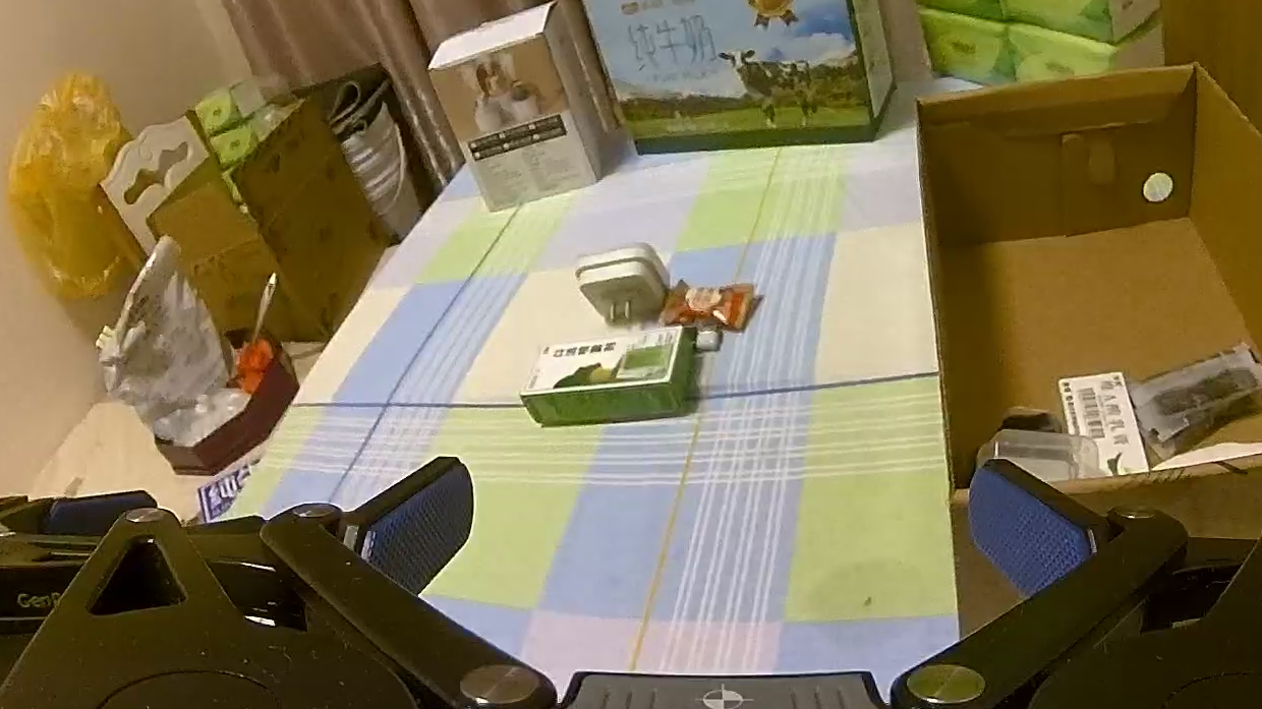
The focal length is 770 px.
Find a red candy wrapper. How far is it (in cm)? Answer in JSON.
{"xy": [726, 306], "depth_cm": 56.8}
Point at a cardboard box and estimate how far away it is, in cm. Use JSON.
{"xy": [1059, 270], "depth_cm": 50.9}
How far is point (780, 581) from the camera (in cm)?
38.4
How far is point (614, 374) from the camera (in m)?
0.51
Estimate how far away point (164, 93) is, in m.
1.63
